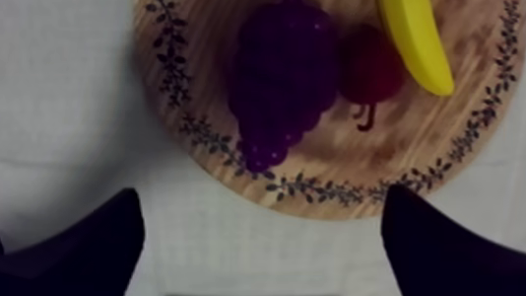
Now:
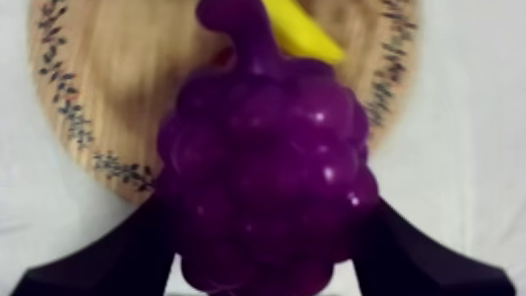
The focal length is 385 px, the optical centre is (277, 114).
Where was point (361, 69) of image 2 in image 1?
[463, 105]
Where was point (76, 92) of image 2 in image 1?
[180, 44]
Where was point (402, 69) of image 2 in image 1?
[493, 114]
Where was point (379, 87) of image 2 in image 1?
[471, 126]
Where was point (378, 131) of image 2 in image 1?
[455, 164]
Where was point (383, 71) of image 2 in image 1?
[479, 112]
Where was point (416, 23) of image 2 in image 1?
[516, 75]
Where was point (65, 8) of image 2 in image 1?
out of view
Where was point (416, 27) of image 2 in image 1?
[515, 79]
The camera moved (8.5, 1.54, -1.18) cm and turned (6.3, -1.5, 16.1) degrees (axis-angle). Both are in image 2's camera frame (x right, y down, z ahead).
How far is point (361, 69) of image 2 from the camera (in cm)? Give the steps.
Same point in image 1: (463, 105)
Lens distortion: too large to triangulate
Depth by eye ≈ 29.1 cm
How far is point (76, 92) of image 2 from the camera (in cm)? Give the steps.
Same point in image 1: (180, 44)
Lens distortion: too large to triangulate
Depth by eye ≈ 25.3 cm
